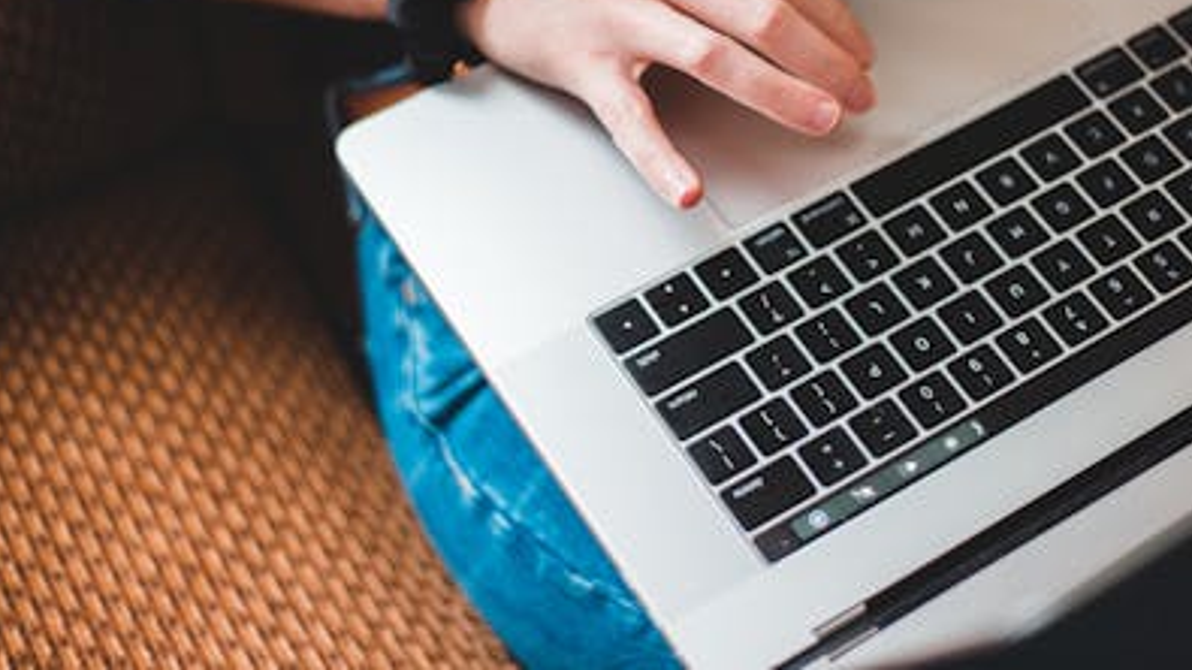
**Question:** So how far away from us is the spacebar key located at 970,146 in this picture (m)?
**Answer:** 0.800 meters

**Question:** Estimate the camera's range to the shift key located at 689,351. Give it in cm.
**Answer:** 75.5 centimeters

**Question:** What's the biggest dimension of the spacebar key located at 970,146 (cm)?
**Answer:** 9.1 centimeters

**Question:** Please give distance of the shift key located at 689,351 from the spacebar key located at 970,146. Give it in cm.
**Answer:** 13.5 centimeters

